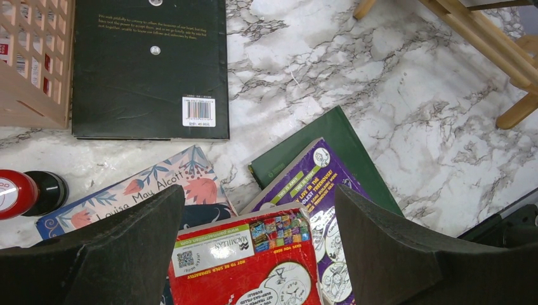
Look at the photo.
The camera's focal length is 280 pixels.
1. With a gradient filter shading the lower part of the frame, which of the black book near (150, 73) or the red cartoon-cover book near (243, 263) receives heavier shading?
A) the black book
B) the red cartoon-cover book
B)
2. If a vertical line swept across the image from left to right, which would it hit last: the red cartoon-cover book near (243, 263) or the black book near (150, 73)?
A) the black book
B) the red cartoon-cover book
B)
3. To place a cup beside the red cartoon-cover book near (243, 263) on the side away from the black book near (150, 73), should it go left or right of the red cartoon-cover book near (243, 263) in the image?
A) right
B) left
A)
